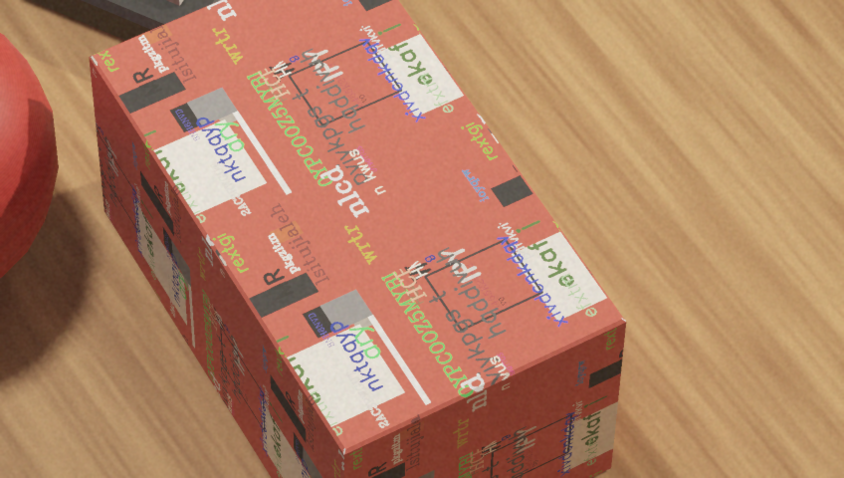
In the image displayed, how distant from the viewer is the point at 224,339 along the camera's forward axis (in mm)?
936

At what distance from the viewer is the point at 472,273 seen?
2.972 feet

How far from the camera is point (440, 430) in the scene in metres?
0.892

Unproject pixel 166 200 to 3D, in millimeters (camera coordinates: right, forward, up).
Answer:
(-64, 931, 10)

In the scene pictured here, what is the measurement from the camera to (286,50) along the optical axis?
0.944 meters

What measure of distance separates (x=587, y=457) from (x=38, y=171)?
0.157 metres

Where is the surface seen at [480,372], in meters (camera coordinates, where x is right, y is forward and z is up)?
(0.014, 0.890, -0.032)

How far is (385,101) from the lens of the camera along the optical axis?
93.5cm

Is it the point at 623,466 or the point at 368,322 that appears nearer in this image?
the point at 368,322

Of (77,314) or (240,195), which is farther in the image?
(77,314)

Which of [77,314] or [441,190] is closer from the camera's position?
[441,190]

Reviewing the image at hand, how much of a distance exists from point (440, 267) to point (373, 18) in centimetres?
7.9

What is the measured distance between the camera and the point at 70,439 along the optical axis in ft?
3.146

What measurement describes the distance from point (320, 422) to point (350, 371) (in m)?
0.015

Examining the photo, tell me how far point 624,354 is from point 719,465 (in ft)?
0.135

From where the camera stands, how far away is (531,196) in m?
0.919

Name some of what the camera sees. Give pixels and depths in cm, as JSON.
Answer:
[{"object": "box", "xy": [353, 248], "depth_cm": 91.0}]

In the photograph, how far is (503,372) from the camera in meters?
0.890
